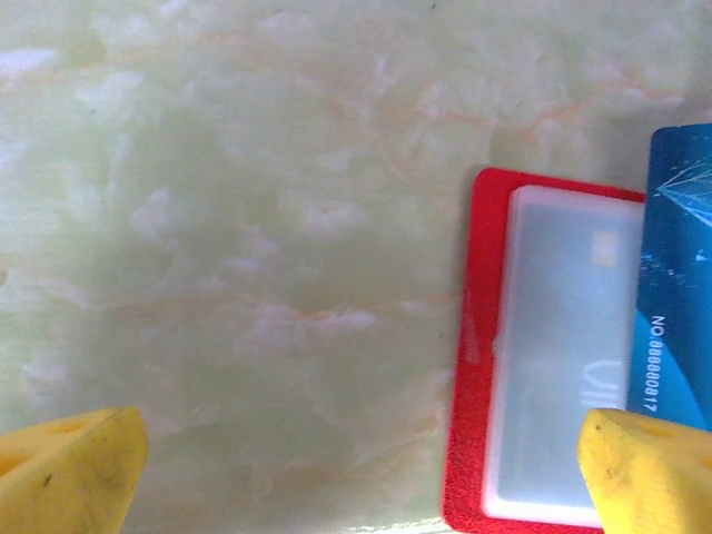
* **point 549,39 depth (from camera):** 15 cm
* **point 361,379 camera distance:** 13 cm
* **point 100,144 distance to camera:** 13 cm
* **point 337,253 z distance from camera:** 13 cm
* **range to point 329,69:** 14 cm
